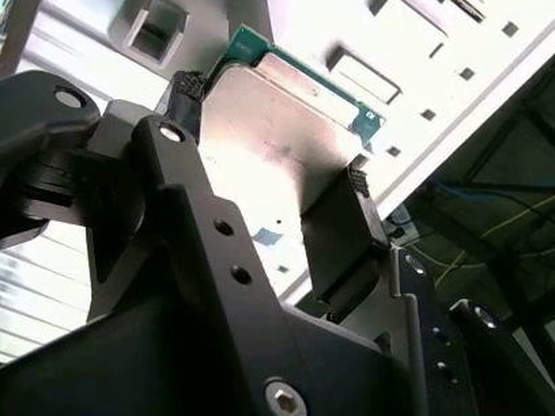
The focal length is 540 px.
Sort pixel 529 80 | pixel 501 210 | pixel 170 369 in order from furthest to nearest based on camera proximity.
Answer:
pixel 501 210 → pixel 529 80 → pixel 170 369

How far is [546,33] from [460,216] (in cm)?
121.3

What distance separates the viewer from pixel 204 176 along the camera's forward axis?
10.5 cm

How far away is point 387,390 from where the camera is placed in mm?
93

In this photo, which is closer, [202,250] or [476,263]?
[202,250]

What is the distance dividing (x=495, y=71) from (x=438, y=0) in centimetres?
8.4

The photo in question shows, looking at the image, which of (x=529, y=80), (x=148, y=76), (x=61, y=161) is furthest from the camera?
(x=529, y=80)

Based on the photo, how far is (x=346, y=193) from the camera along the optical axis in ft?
0.502

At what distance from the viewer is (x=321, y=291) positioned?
14.5cm

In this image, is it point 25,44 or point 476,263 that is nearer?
point 25,44

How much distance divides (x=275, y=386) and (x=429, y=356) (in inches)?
1.52

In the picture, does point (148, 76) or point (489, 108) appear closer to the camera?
point (148, 76)

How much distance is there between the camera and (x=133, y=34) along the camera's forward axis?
342 mm

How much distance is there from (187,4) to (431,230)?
134.1 centimetres

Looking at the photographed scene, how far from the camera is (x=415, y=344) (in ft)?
0.321

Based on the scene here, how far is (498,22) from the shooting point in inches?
16.08

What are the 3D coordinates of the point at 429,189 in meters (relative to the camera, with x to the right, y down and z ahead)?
(0.403, -0.047, 1.503)

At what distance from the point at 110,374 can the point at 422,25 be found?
1.210 ft

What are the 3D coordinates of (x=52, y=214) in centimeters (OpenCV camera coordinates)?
(-4.4, 0.1, 10.3)

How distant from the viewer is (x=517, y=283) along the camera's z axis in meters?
1.565

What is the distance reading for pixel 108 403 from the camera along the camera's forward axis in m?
0.062

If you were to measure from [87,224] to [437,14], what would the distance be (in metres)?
0.347

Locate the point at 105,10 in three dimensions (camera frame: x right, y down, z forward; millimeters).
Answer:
(-119, -136, 371)
